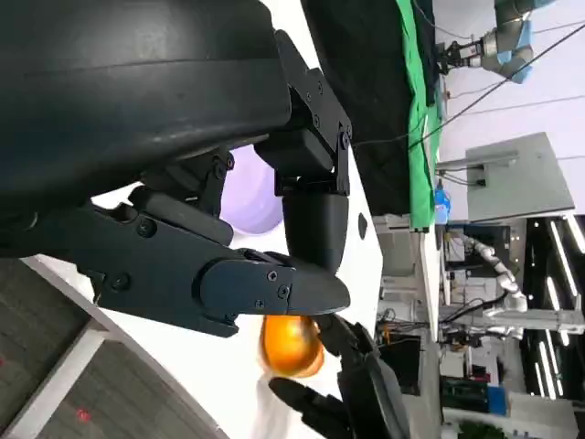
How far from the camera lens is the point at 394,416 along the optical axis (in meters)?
0.28

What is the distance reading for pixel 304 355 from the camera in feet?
1.27

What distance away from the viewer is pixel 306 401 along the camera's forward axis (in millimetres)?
336

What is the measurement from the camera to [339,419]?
31.8 centimetres

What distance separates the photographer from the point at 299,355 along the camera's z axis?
38.4cm

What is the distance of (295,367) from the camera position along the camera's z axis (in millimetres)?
381
